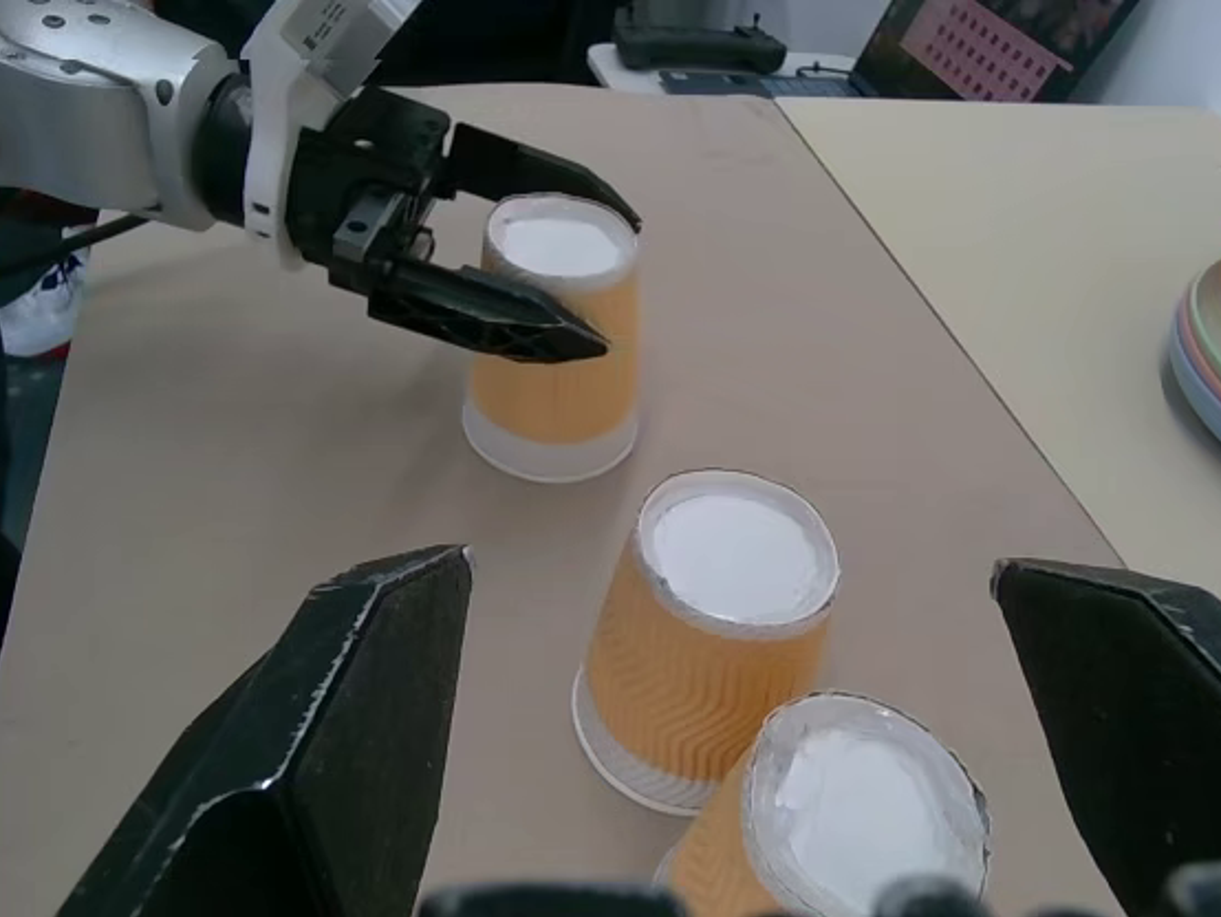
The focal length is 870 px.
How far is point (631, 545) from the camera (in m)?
0.227
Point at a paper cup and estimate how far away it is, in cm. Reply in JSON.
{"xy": [712, 627], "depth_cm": 21.7}
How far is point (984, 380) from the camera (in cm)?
43.5
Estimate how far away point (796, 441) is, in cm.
37.9
